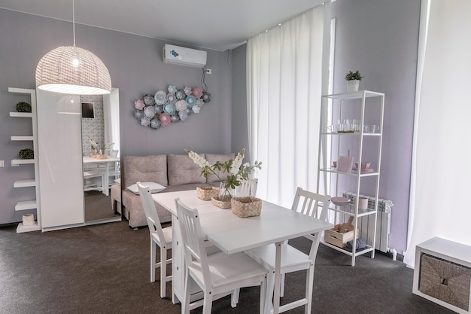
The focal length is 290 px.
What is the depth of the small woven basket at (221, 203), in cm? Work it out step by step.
Endpoints: (211, 202), (231, 201)
Actual size ~ 15.6 cm
Size in pixels = sqrt((231 - 211)**2 + (202 - 201)**2) = 20 px
Depth = focal length * actual size / size in pixels = 290 * 15.6 / 20 = 226.2 cm
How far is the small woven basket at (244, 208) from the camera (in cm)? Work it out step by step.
Endpoints: (230, 206), (262, 206)
Actual size ~ 21.9 cm
Size in pixels = 262 - 230 = 32 px
Depth = focal length * actual size / size in pixels = 290 * 21.9 / 32 = 198.5 cm
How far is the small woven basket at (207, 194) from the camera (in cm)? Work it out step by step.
Endpoints: (196, 193), (219, 193)
Actual size ~ 19.5 cm
Size in pixels = 219 - 196 = 23 px
Depth = focal length * actual size / size in pixels = 290 * 19.5 / 23 = 245.9 cm
